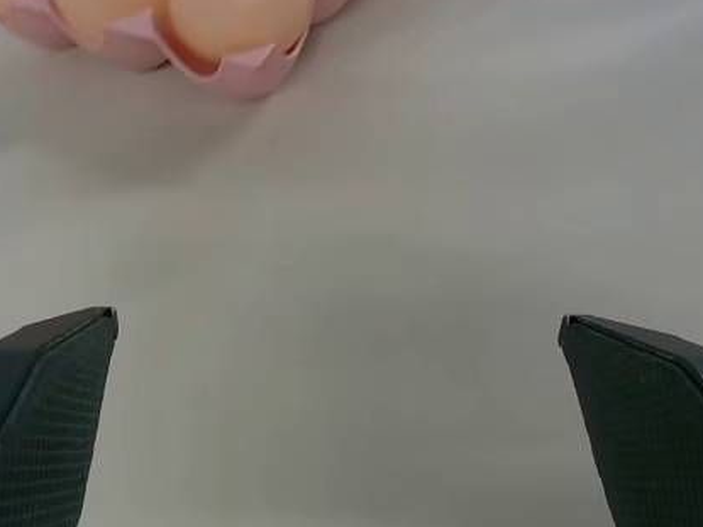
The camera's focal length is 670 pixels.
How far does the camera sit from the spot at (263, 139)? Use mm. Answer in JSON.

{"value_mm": 219}

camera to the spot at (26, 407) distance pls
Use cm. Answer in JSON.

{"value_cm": 6}

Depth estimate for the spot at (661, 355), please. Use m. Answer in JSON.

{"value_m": 0.08}

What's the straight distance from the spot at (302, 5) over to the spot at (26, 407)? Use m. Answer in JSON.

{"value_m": 0.18}

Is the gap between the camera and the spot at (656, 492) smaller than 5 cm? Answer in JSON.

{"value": false}

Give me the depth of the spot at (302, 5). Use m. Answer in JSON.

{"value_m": 0.21}

